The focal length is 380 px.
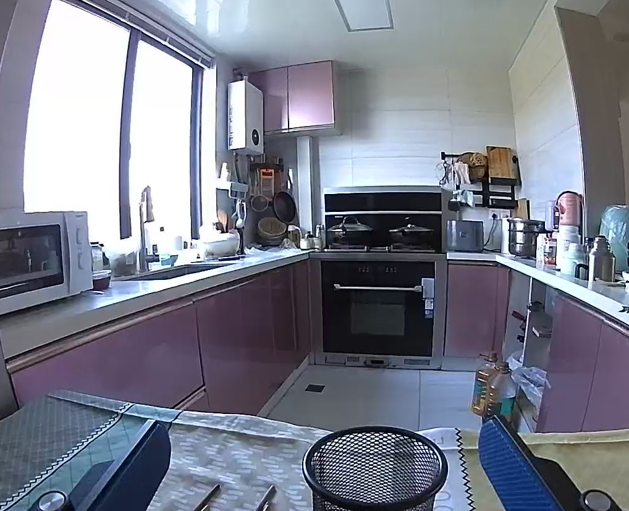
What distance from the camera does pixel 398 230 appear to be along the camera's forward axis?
8.187 feet

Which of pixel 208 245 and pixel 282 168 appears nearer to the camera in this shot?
pixel 208 245

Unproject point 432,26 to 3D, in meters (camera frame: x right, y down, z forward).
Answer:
(0.735, -1.518, 2.052)

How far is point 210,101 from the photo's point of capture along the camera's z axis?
2419mm

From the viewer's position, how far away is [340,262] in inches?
97.89

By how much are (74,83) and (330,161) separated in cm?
203.6

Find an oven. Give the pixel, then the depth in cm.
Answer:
(379,311), 244.0 cm

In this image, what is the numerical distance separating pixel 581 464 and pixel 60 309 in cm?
105.9

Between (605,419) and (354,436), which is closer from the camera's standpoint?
(354,436)

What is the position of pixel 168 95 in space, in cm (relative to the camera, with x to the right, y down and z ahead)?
(-91.5, -105.3, 215.7)

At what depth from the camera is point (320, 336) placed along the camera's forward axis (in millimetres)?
2543

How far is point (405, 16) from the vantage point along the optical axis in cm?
196.3

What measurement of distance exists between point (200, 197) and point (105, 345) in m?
1.807

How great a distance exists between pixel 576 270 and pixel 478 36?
5.982 feet

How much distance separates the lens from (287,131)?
2831 mm

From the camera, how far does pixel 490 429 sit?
0.090 m

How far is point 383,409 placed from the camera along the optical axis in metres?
1.863

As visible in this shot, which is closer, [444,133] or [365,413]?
[365,413]
